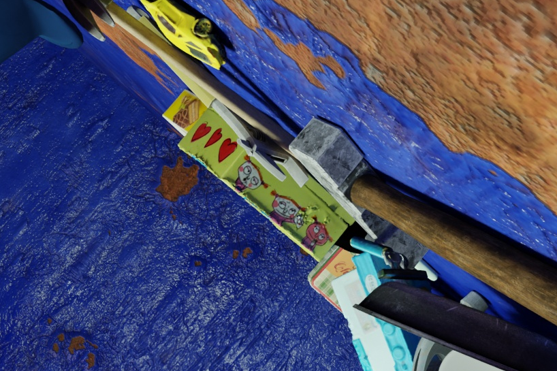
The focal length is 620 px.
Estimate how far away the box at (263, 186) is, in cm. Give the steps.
Opposite edges: (195, 121), (339, 239)
Actual span across the view: about 23.4 cm
Apparent span = sqrt((339 - 195)^2 + (239 - 121)^2) = 186 px
Distance from the camera = focal length * actual span / apparent span = 620 * 23.4 / 186 = 78.0 cm
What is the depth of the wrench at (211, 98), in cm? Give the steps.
Opposite edges: (125, 10), (301, 185)
Actual span across the view: about 26.0 cm
Apparent span = sqrt((301 - 125)^2 + (185 - 10)^2) = 248 px
Distance from the camera = focal length * actual span / apparent span = 620 * 26.0 / 248 = 65.0 cm
